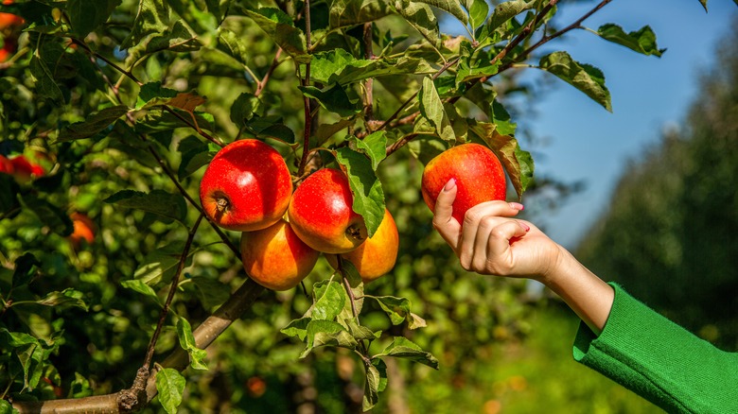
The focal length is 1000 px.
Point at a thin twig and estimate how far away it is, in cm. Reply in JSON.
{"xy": [171, 292], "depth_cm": 90.1}
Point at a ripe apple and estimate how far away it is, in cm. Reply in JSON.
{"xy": [246, 186], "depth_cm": 83.9}
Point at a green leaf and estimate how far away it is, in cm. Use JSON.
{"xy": [361, 67], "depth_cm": 77.4}
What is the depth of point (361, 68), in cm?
77.7
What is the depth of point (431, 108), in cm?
78.7
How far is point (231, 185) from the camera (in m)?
0.84
